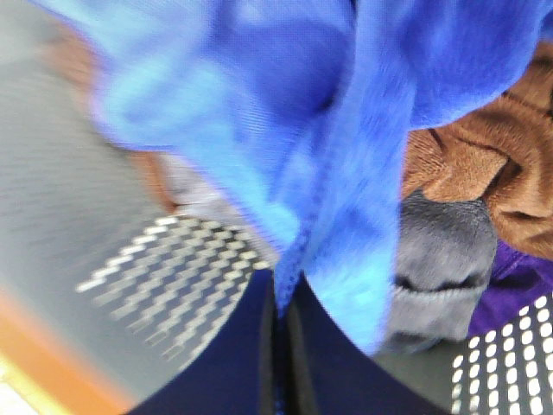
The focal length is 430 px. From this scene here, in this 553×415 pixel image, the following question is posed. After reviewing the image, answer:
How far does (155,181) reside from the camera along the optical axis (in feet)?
0.849

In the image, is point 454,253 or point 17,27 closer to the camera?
point 454,253

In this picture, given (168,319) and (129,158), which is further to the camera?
(129,158)

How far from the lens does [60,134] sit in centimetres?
24.6

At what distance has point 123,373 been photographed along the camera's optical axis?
190 mm

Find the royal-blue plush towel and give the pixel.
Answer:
(286, 112)

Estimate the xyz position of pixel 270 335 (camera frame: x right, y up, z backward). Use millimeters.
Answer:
(-1, -29, -85)

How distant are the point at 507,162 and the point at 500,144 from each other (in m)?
0.010

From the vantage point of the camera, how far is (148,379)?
194mm

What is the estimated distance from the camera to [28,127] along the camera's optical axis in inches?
9.32

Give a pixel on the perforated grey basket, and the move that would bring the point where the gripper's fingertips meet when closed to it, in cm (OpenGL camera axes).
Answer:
[510,362], offset (11.9, -5.6, -9.7)

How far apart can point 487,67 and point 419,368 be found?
17.6cm

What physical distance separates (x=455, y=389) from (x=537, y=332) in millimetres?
53

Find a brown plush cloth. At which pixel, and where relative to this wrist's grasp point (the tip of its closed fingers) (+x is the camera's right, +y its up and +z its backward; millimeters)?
[485,163], offset (97, 43, -77)

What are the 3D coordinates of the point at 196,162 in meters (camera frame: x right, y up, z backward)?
(-0.041, 0.014, -0.225)

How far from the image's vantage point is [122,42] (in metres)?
0.193

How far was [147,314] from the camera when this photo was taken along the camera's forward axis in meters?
0.212

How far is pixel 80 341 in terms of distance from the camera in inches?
7.46

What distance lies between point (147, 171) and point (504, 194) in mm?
194
